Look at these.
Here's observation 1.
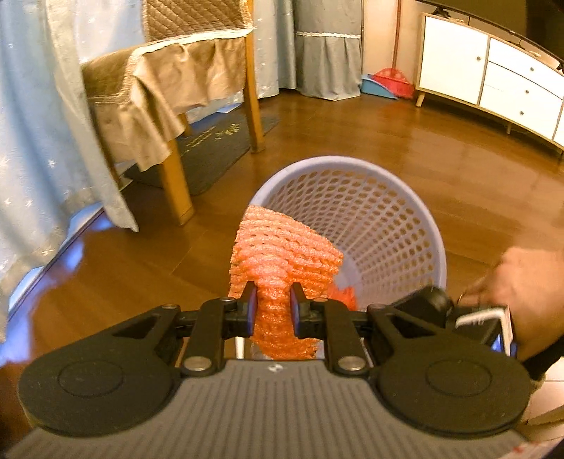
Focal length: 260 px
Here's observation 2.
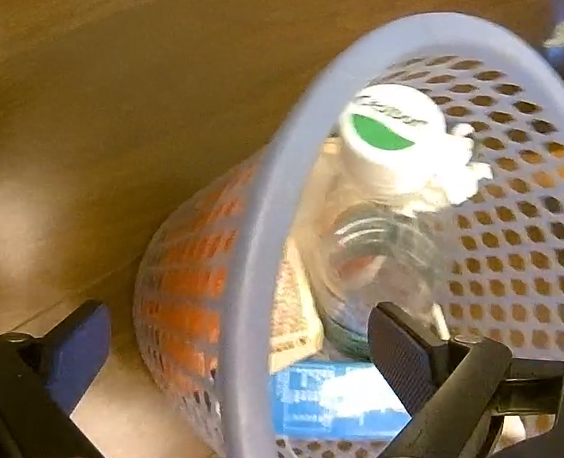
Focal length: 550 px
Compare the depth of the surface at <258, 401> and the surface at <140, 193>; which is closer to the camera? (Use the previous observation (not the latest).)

It looks like the surface at <258, 401> is nearer.

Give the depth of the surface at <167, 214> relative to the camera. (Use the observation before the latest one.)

It's about 64.5 centimetres away.

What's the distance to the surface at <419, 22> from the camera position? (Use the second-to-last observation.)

It's roughly 101.3 centimetres from the lens.

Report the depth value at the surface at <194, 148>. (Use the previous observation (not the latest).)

That's 89.9 centimetres.

